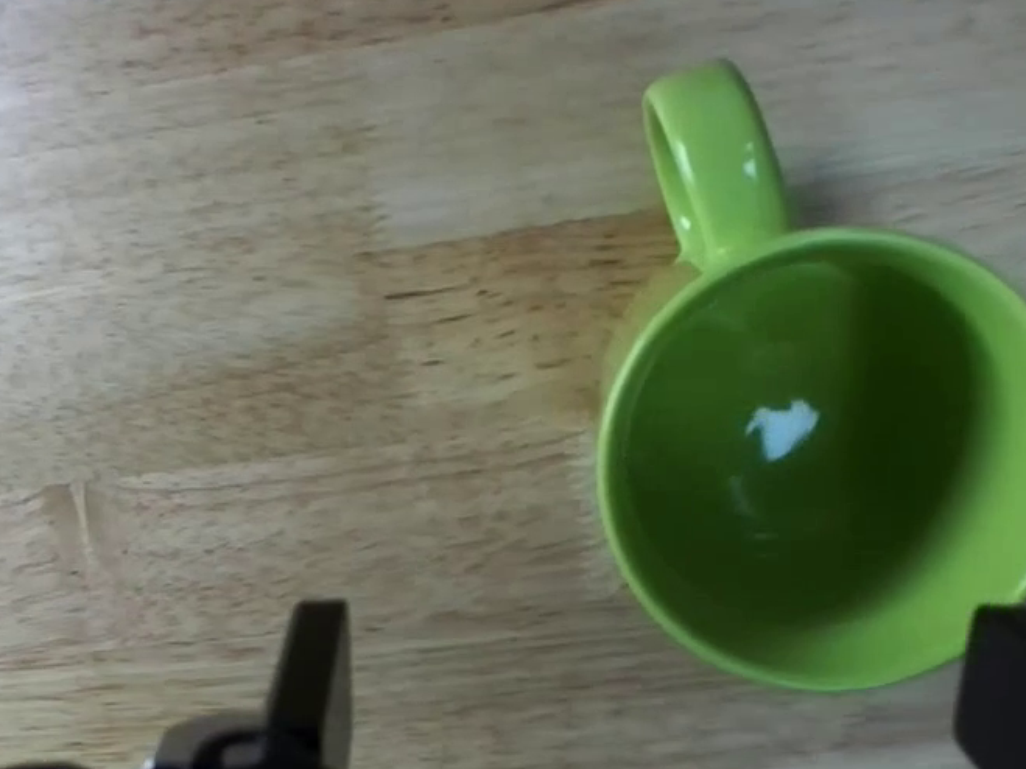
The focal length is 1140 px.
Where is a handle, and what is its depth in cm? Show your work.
Location: (720, 162)
Endpoints: (690, 68), (740, 258)
Span in the image = sqrt((740 - 690)^2 + (258 - 68)^2) = 196 px
Physical span ≈ 3.8 cm
Depth = focal length * physical span / span in the image = 1140 * 3.8 / 196 = 22.1 cm
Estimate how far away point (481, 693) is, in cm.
32.9
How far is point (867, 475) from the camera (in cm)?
28.7
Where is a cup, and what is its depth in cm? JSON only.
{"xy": [818, 474], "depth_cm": 29.4}
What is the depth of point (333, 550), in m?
0.324
